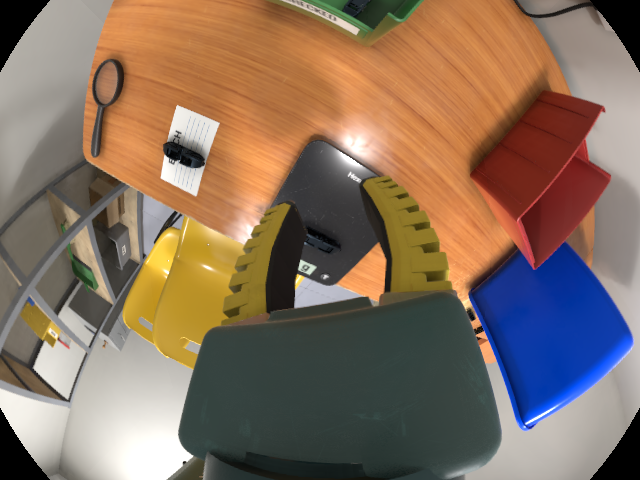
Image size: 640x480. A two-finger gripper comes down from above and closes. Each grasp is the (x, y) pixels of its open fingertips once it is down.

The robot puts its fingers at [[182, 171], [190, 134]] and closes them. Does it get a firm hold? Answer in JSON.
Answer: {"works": true}

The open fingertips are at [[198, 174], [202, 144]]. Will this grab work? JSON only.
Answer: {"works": true}

